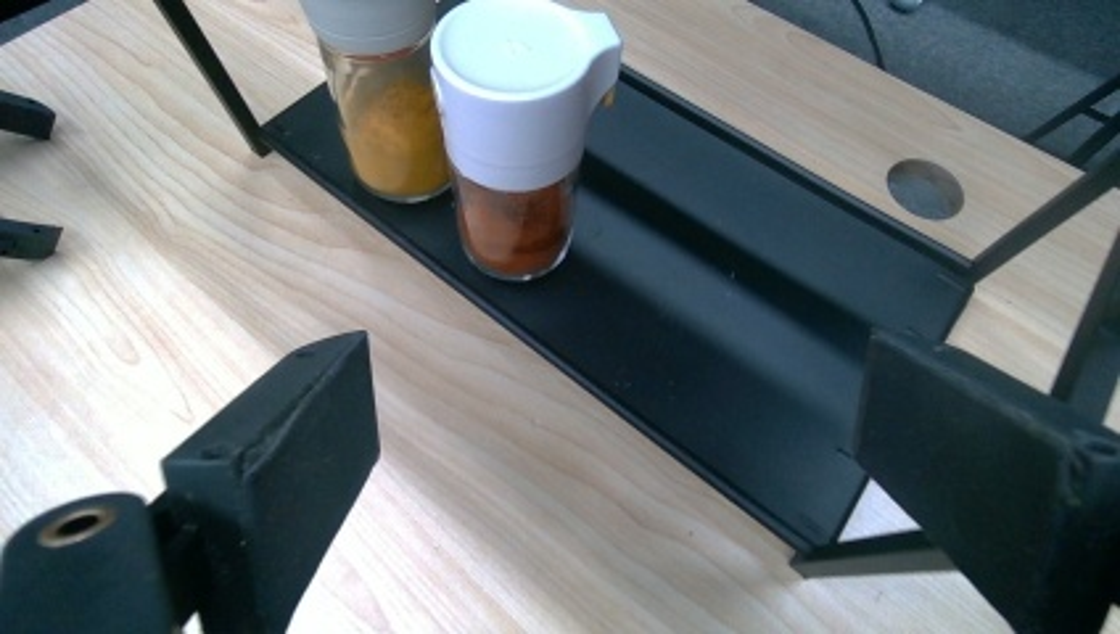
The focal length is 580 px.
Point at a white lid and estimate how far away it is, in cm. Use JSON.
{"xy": [526, 54], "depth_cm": 20.8}
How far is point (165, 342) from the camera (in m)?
0.30
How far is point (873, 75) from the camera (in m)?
0.42
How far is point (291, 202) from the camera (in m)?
0.35
